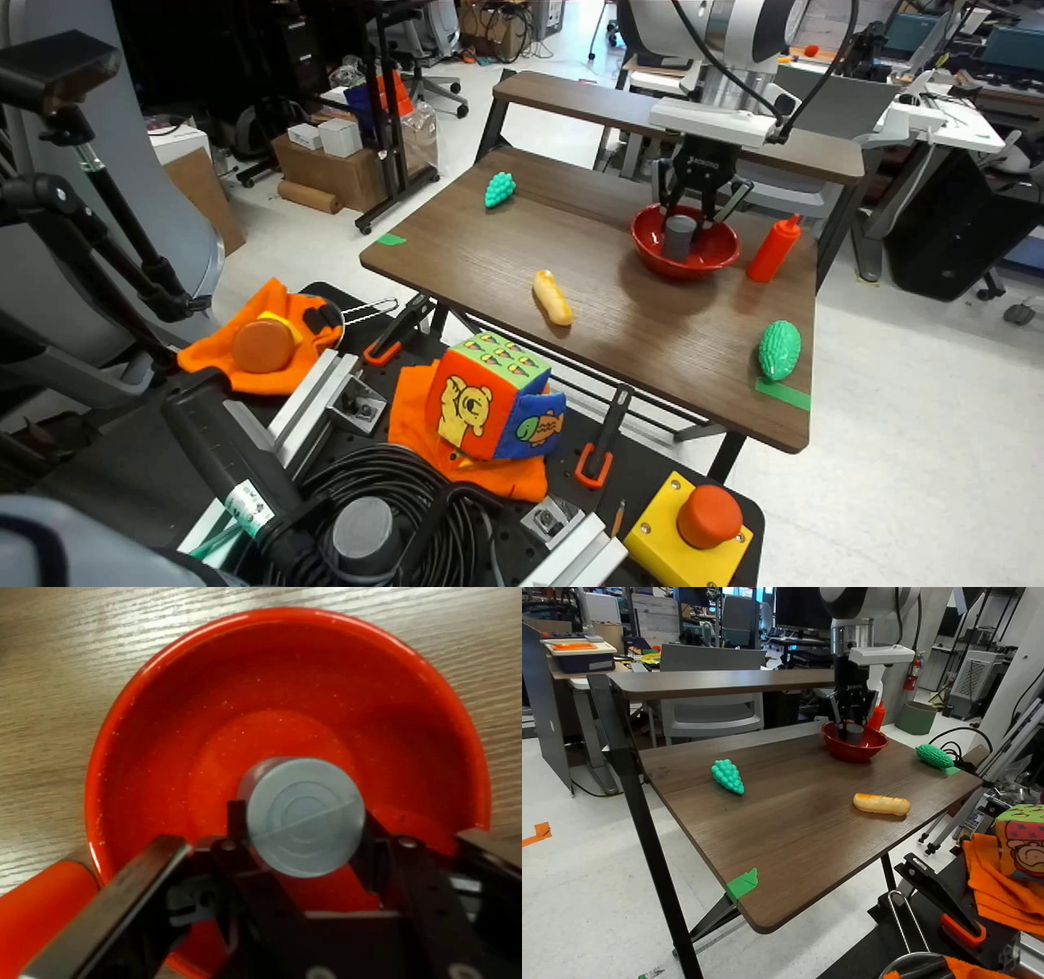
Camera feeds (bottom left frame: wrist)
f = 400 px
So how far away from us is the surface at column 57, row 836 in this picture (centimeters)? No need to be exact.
22 centimeters

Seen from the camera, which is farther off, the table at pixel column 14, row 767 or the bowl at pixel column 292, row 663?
the table

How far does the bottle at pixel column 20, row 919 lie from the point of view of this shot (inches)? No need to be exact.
6 inches

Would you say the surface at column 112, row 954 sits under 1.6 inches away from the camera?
nope

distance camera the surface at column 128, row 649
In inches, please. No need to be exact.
8 inches

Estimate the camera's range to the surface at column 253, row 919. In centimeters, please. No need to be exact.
9 centimeters

